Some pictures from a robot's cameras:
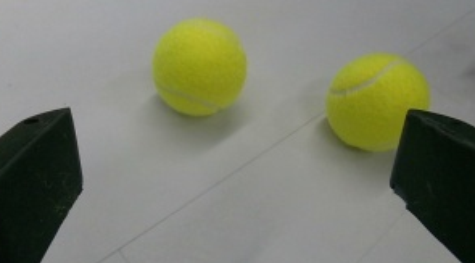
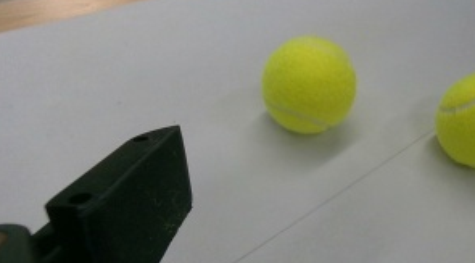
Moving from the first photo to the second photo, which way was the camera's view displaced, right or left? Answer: Left.
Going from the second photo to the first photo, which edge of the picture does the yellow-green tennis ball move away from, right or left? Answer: Right.
